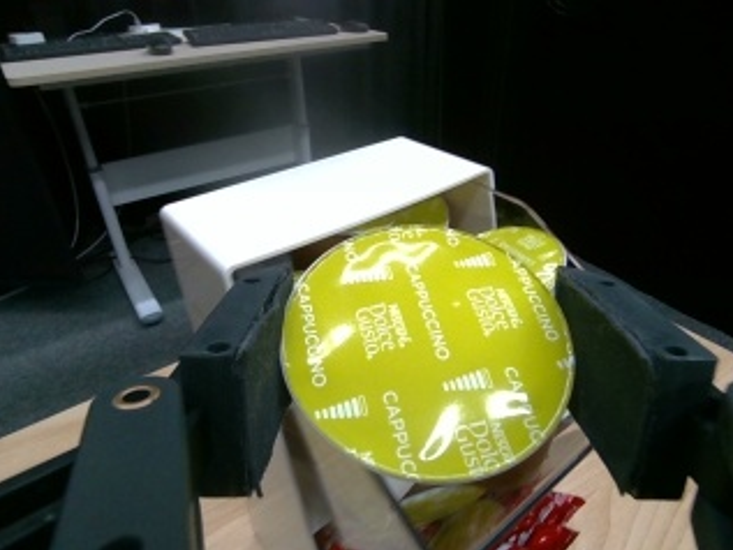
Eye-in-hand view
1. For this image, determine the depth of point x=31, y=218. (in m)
1.355
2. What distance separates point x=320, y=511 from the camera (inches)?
8.4
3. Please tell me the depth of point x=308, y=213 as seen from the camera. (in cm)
20.3
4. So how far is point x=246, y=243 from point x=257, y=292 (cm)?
10.2
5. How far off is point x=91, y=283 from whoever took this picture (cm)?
169.5
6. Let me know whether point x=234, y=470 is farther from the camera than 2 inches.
yes
